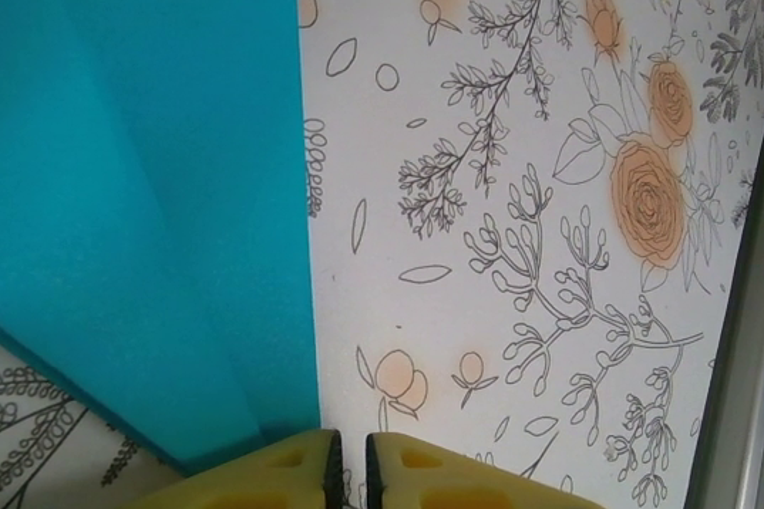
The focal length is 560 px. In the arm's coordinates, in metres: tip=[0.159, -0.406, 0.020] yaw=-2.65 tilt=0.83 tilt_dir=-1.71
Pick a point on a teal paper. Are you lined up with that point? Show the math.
Teal paper: at (93, 145)
Going straight down, the gripper lands at: (334, 451)
Offset right in the picture ≈ -0.044 m
Offset up in the picture ≈ 0.046 m
Picture right, in the arm's axes = (cos(yaw), sin(yaw)) = (cos(-2.65), sin(-2.65)) = (-0.882, -0.472)
Picture up, in the arm's axes = (-sin(yaw), cos(yaw)) = (0.472, -0.882)
Move = offset right × picture right + offset up × picture up = -0.044 × (-0.882, -0.472) + 0.046 × (0.472, -0.882) = (0.061, -0.020) m
New position = tip + move = (0.159, -0.406) + (0.061, -0.020) = (0.220, -0.426) m
Distance to move = √(0.061² + (-0.020)²) = 0.064 m
Lined up (within 0.02 m)? 0.064 ≥ 0.02, so no
